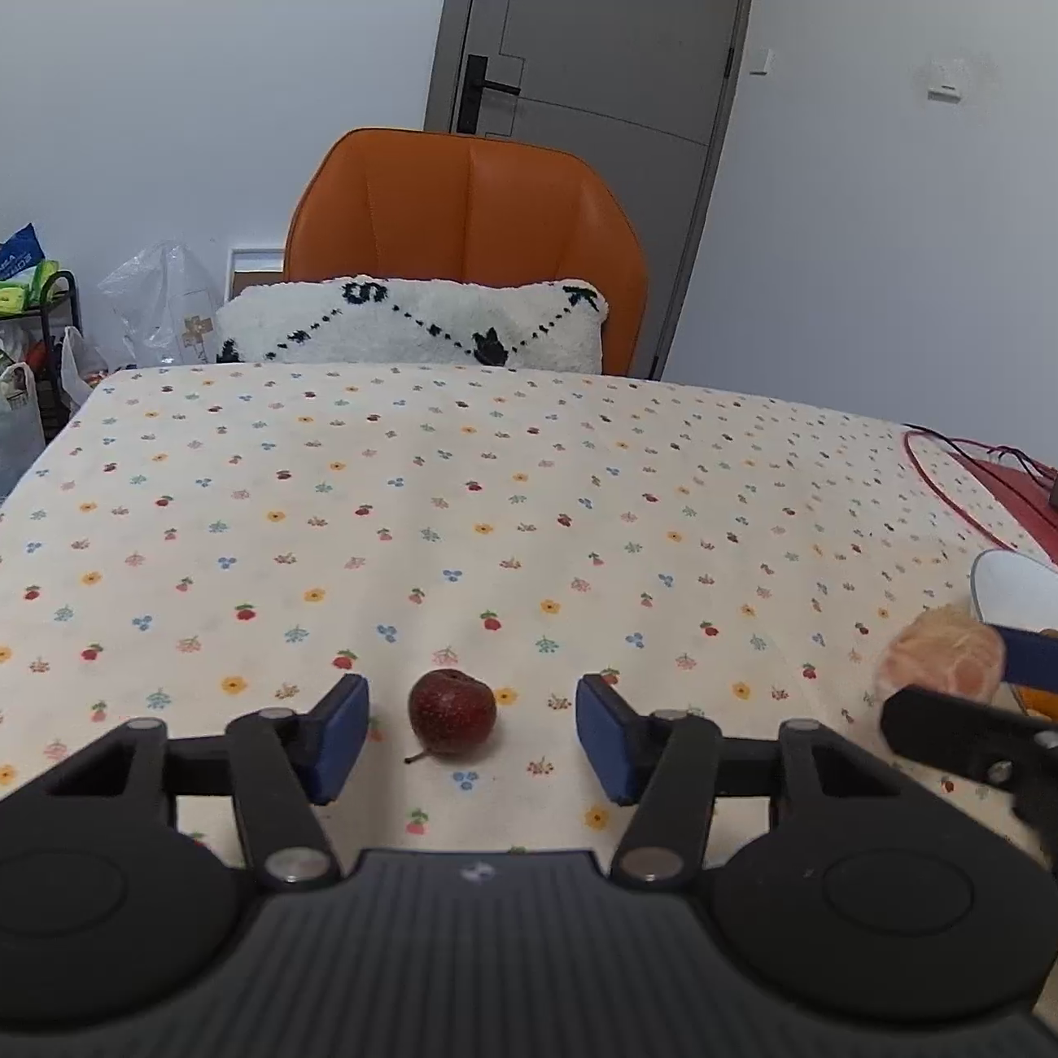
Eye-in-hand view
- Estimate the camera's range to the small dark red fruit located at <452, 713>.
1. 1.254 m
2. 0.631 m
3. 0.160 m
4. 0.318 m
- 3
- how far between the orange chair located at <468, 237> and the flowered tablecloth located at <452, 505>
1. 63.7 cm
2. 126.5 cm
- 1
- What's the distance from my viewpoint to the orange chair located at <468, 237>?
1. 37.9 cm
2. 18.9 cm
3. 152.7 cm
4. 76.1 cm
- 4
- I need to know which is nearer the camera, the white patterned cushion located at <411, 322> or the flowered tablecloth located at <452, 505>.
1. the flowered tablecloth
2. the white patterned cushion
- 1
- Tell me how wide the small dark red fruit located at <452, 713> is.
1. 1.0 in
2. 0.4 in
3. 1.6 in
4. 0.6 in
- 1
